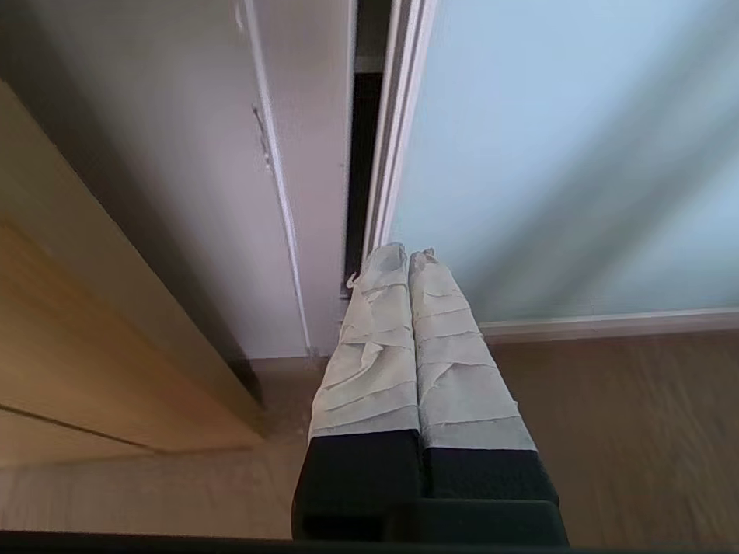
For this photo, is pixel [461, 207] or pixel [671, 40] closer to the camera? pixel [671, 40]
